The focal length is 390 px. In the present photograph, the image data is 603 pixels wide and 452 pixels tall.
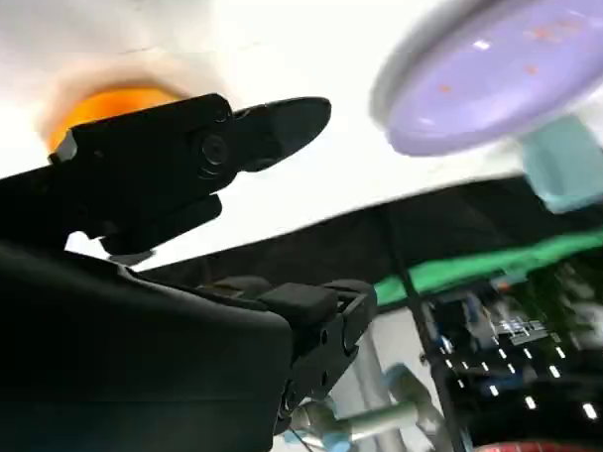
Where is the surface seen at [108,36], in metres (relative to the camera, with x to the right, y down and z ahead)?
(-0.094, -0.092, 0.188)

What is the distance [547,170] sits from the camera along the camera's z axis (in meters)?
0.457

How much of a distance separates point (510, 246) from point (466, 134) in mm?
622

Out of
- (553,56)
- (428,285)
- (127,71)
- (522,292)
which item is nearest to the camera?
(127,71)

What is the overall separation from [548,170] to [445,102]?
205 millimetres

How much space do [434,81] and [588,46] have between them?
0.127m

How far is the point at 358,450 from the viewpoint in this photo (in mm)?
1606

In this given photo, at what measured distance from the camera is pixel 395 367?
145.0 cm

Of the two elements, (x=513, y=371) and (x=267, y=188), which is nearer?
(x=267, y=188)

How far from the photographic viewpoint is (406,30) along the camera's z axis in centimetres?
24.3

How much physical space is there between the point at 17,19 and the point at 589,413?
6011 millimetres

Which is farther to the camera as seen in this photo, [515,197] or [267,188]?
[515,197]

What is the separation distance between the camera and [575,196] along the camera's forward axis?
44.3cm

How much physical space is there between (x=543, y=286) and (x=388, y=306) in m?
3.552

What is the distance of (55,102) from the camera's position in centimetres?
21.6

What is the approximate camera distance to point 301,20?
21.2 centimetres

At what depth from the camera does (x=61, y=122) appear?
0.233 metres

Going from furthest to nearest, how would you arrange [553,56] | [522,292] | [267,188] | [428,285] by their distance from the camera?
[522,292] → [428,285] → [267,188] → [553,56]

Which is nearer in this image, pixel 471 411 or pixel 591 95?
pixel 591 95

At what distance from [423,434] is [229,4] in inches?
70.69

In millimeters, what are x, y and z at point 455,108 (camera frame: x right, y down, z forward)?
(141, -108, 356)

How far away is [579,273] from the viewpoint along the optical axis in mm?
3746

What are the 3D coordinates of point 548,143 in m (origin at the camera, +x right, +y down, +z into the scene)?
(0.293, -0.098, 0.458)
